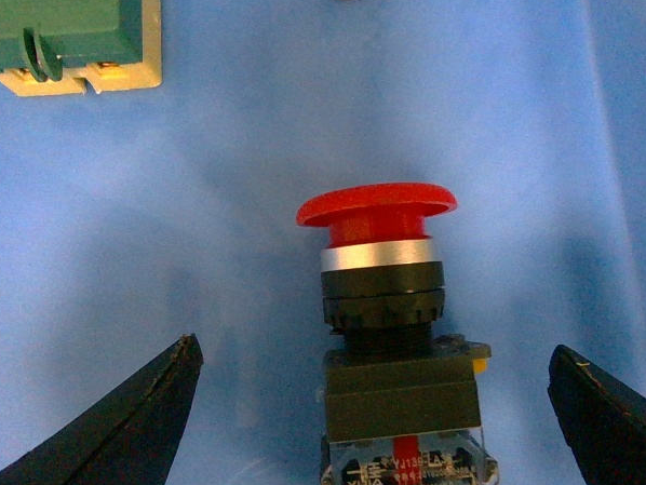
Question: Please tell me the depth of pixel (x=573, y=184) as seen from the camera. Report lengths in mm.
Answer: It's 132 mm away.

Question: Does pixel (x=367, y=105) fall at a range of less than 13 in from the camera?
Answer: Yes.

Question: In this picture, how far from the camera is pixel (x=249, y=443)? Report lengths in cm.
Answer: 11.9 cm.

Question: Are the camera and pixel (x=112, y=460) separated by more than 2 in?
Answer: Yes.

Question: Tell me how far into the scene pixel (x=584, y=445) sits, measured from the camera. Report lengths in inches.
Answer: 3.4 in or so.

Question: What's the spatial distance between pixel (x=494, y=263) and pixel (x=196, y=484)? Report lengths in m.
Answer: My estimate is 0.106 m.

